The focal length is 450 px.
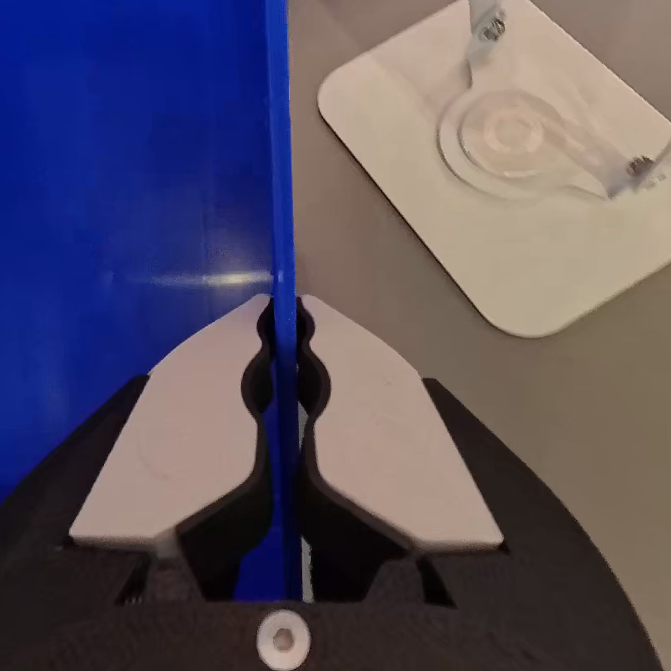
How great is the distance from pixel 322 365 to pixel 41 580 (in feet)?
0.20

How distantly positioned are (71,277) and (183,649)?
19.8 centimetres

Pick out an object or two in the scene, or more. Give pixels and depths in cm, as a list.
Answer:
- gray table (611, 428): 25.2 cm
- blue bin (39, 142): 18.8 cm

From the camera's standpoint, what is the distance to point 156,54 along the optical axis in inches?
7.11

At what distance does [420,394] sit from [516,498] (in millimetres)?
26

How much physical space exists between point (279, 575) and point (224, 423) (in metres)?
0.13

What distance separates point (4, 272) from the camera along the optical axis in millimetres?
200

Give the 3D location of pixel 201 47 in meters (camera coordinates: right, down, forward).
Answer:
(-0.058, -0.122, 0.180)

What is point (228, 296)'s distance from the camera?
0.646 feet

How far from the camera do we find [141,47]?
0.592 ft

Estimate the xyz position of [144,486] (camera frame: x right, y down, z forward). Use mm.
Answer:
(-31, 24, 69)

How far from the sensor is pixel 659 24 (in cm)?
32.5

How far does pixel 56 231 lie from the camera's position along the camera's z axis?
196mm

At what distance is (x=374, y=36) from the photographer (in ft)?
1.07

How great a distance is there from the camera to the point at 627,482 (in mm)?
245
